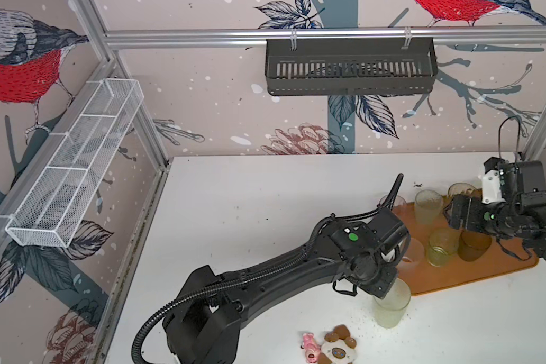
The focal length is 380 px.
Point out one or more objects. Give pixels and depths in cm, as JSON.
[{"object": "pale green textured glass", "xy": [428, 203], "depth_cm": 105.8}, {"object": "bright green clear glass", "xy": [442, 246], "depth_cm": 99.9}, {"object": "brown flower plush keychain", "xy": [338, 347], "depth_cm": 82.2}, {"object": "pink small toy", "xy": [312, 349], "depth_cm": 81.4}]
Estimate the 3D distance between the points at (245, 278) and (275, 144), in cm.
80.5
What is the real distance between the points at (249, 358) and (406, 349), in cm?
35.2
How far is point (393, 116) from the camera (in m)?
1.166
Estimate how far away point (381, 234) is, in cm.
64.0
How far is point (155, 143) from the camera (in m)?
1.202
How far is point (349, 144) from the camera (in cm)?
123.7
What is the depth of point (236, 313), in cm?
44.8
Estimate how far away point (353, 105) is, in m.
1.141
